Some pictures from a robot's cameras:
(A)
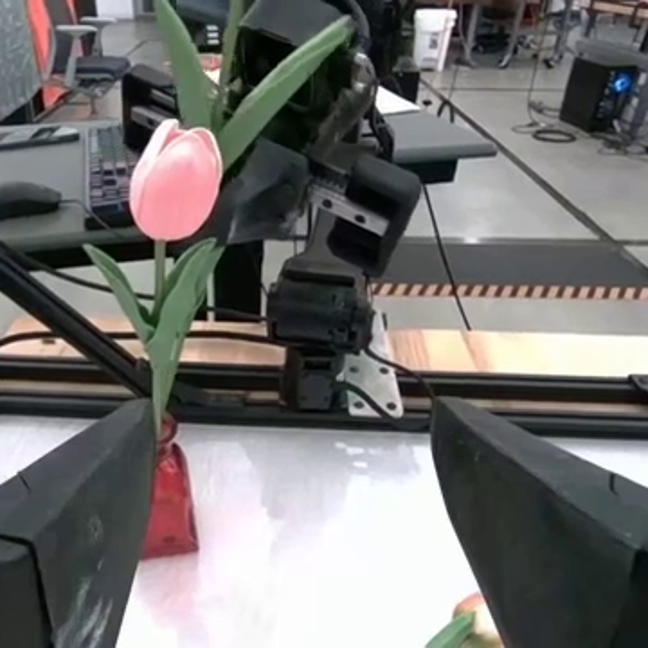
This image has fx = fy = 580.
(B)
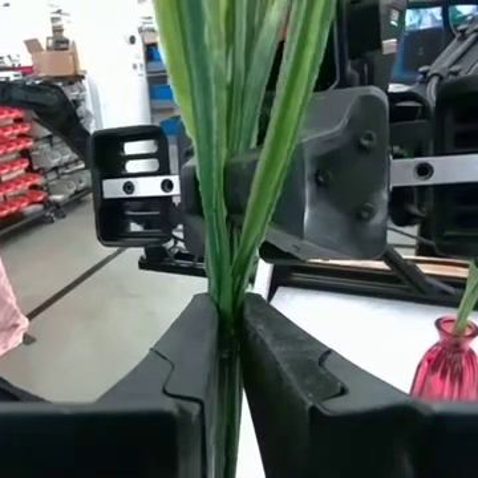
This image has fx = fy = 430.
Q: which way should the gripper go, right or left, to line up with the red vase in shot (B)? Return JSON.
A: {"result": "right"}
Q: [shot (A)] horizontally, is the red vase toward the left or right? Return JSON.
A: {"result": "left"}
